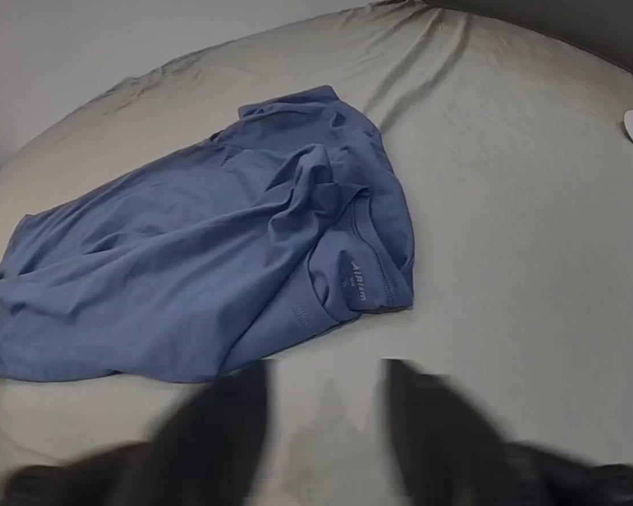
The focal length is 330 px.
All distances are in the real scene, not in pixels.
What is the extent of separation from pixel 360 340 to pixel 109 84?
1.459m

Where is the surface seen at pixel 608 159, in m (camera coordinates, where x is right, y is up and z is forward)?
(0.326, 0.097, 0.255)

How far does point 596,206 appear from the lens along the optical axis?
22.7cm

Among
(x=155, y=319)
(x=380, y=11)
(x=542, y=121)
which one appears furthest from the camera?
(x=380, y=11)

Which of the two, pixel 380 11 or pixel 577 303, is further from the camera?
pixel 380 11

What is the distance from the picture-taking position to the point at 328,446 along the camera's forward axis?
0.576 feet

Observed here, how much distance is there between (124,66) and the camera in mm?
1040

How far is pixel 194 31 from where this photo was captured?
1021mm

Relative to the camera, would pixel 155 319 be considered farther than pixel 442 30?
No

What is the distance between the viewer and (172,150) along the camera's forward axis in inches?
19.14

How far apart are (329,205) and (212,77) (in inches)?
27.21

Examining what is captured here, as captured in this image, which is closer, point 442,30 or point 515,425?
point 515,425

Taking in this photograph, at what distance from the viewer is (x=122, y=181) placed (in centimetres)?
43.6

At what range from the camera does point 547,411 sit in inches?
5.89

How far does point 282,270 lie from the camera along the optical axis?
0.769 feet

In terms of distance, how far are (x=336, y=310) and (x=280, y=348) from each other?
48 millimetres

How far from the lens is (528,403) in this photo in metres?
0.157

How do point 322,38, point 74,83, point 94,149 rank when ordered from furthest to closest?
point 74,83 → point 322,38 → point 94,149

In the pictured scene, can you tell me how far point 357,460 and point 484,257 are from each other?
0.172 m

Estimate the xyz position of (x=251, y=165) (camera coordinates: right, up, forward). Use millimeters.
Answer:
(-78, 102, 368)

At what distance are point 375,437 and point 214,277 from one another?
0.541 ft

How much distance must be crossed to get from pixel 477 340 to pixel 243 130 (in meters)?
0.360

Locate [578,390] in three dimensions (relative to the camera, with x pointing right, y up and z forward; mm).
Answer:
(162, -92, 149)
